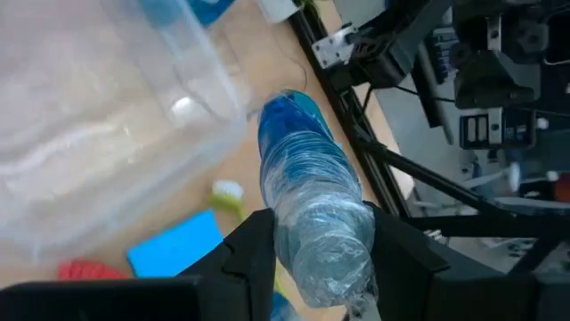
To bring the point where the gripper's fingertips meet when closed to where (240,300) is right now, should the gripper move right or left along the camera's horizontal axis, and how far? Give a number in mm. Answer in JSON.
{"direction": "left", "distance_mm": 19}

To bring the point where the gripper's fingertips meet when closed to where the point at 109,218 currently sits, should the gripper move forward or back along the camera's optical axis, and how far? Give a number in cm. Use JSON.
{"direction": "forward", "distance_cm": 19.1}

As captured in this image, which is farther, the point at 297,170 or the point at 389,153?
the point at 389,153

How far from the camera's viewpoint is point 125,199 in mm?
314

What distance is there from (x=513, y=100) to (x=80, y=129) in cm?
40.6

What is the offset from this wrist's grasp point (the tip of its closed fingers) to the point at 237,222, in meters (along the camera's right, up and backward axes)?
(-0.079, -0.062, -0.289)

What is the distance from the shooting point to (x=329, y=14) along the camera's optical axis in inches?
25.00

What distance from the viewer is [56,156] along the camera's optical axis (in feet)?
0.918

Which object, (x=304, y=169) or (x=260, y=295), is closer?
(x=260, y=295)

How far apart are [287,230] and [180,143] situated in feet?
1.035

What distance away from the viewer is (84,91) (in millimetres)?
304

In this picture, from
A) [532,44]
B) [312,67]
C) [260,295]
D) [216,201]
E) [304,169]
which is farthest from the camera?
[312,67]

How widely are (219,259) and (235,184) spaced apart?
312mm

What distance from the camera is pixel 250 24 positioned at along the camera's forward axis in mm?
478

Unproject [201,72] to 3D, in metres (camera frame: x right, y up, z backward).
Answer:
(-0.120, 0.127, -0.403)

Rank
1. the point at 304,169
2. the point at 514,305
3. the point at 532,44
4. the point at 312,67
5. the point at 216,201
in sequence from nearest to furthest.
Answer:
1. the point at 514,305
2. the point at 304,169
3. the point at 532,44
4. the point at 216,201
5. the point at 312,67

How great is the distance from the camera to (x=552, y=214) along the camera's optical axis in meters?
0.465

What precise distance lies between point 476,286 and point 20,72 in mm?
379

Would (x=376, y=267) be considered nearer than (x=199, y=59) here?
Yes

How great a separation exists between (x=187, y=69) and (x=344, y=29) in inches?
14.62

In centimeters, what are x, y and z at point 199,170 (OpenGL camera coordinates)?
(-11.5, -0.9, -37.8)

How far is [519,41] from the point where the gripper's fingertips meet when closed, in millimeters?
262

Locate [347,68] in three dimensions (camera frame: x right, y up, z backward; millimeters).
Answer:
(115, 182, -549)

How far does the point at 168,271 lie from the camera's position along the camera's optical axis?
31.7cm

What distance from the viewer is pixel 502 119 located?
0.832 ft

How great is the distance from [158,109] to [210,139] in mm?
76

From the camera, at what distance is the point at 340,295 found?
0.261 ft
